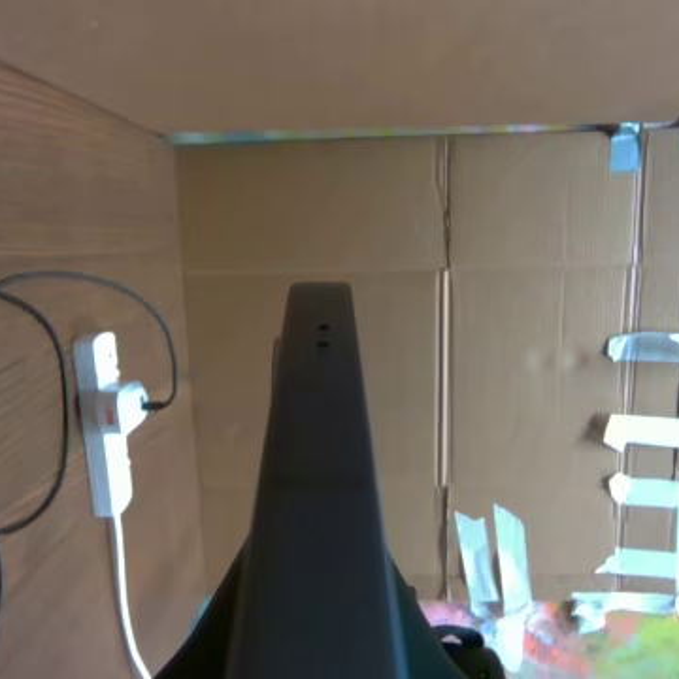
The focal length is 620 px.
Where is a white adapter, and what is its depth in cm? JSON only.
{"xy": [112, 398], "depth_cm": 64.6}
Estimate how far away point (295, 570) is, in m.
0.073
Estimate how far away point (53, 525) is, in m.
0.596
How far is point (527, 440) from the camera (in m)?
1.045
